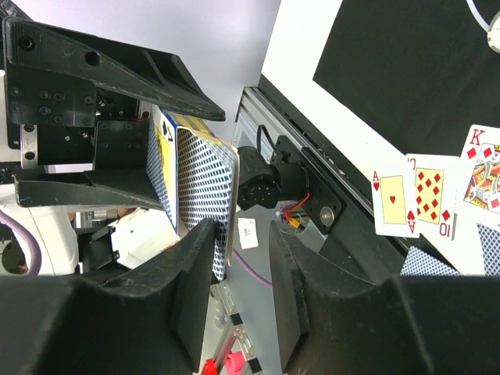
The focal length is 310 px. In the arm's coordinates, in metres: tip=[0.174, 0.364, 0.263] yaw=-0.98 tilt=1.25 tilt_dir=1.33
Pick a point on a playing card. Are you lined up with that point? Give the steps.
Playing card: at (478, 195)
Spot straight below the gripper: (242, 225)
Error right in the image ≈ -0.027 m, ignoring height (the point only appears right of the landing spot because of the viewpoint)
Error up in the image ≈ -0.001 m
Image right, in the arm's axes = (cos(yaw), sin(yaw)) = (cos(-0.98), sin(-0.98)) = (0.557, -0.830)
Image up, in the arm's axes = (-sin(yaw), cos(yaw)) = (0.830, 0.557)
Move = error right × image right + error up × image up = -0.027 × (0.557, -0.830) + (-0.001) × (0.830, 0.557) = (-0.016, 0.022) m
Goal = tip + move = (0.174, 0.364) + (-0.016, 0.022) = (0.158, 0.386) m
Length of the move = √((-0.016)² + 0.022²) = 0.027 m
Lined up (within 0.02 m)? 0.027 ≥ 0.02, so no
